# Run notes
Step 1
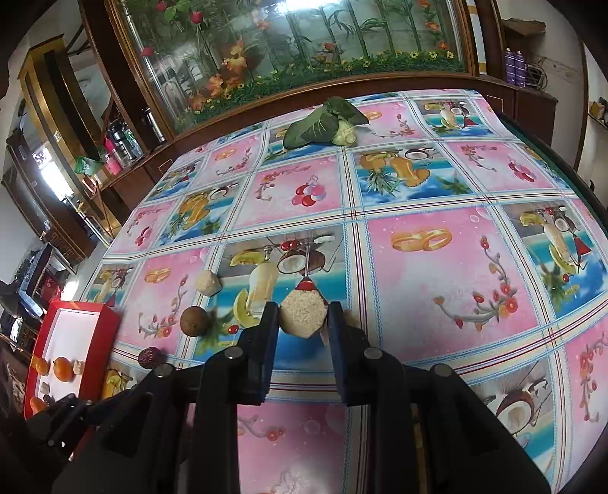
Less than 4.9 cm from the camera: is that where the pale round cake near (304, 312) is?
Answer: no
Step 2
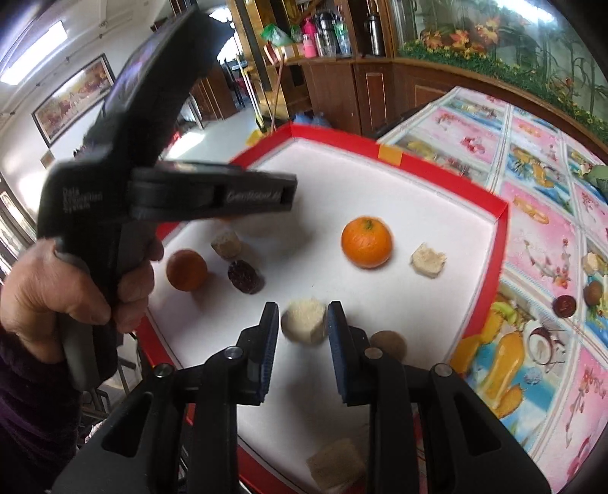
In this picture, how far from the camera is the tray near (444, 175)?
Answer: around 17.3 cm
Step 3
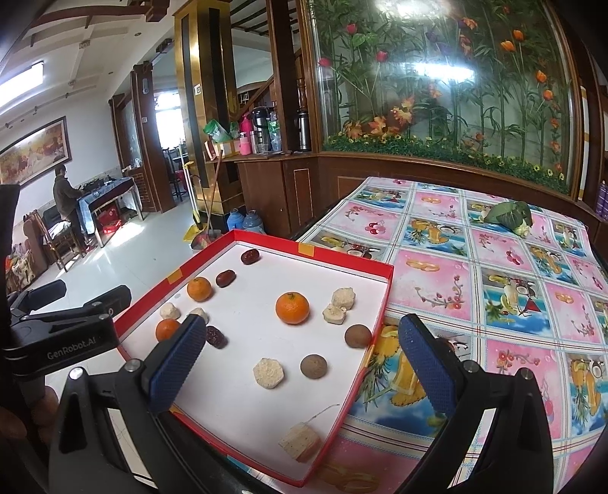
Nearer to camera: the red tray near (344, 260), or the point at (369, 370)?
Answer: the point at (369, 370)
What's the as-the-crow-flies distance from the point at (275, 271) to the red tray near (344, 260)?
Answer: around 9.6 cm
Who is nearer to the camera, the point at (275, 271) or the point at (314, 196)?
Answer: the point at (275, 271)
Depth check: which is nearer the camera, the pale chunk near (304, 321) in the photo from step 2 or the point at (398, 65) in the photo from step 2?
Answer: the pale chunk near (304, 321) in the photo from step 2
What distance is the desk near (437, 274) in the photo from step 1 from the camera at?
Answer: around 15.1 cm
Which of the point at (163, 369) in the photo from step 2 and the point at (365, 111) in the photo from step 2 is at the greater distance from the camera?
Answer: the point at (365, 111) in the photo from step 2
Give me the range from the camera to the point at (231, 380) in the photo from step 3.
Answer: around 18.5 cm
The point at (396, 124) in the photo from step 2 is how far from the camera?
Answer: around 28.6 cm
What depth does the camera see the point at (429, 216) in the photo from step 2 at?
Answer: around 17.5 cm
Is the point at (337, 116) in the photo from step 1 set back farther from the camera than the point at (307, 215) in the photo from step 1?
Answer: yes
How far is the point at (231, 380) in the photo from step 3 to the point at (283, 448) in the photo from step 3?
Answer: around 8.4 cm
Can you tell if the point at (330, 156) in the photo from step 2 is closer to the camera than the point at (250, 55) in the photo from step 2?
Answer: yes
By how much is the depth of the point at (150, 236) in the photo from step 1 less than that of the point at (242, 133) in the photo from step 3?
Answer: 129.1 cm
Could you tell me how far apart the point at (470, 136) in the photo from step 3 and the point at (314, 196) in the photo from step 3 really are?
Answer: around 113.0 cm
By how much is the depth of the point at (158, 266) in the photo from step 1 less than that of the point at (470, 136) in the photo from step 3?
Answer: 70.4 cm
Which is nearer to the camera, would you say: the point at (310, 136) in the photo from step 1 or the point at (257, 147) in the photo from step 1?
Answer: the point at (310, 136) in the photo from step 1
